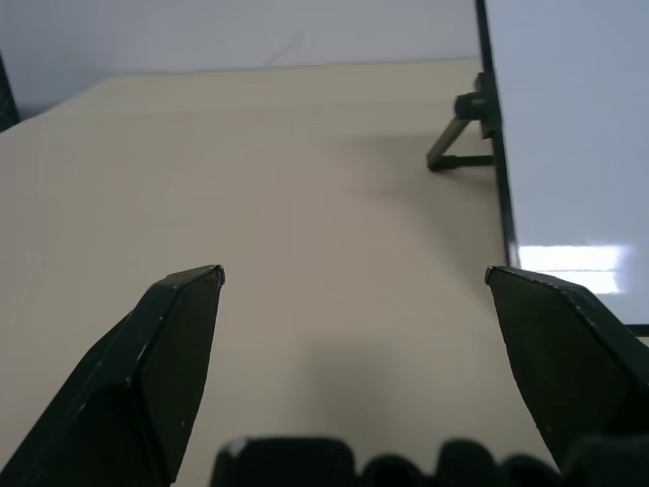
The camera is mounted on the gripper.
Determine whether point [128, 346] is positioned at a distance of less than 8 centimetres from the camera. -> Yes.
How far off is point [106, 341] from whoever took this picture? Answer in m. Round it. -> 0.06
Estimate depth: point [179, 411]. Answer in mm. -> 72
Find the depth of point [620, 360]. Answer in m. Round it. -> 0.06
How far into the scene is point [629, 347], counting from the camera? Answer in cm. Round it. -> 6
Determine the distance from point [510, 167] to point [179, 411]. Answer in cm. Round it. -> 19
